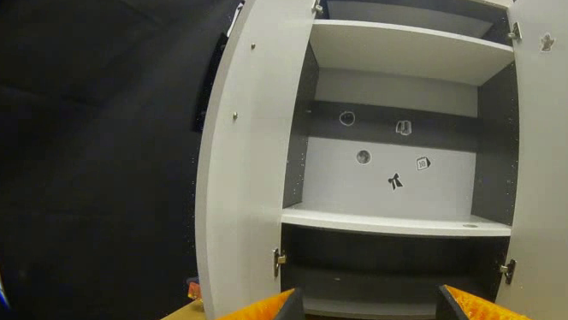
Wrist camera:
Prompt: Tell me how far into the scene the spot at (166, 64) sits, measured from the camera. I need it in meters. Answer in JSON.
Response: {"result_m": 0.908}

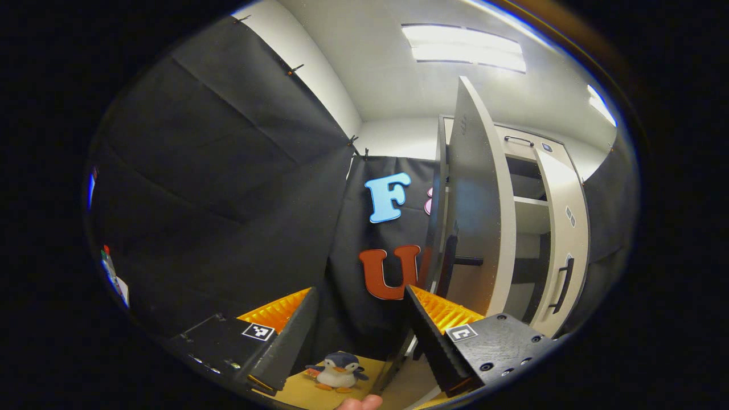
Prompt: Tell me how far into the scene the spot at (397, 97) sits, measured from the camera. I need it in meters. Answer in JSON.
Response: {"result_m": 1.618}

